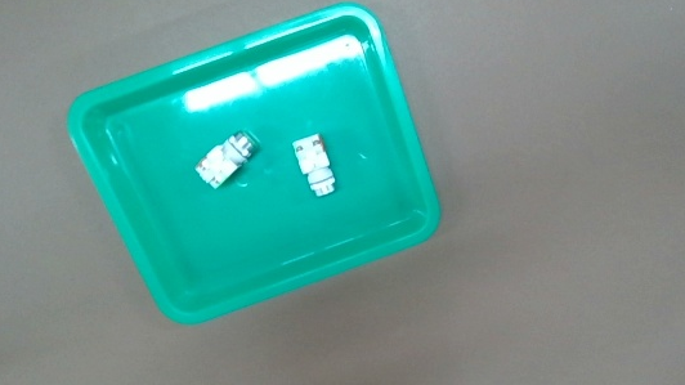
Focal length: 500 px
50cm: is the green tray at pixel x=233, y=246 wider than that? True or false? false
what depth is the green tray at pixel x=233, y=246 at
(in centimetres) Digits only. 57.2
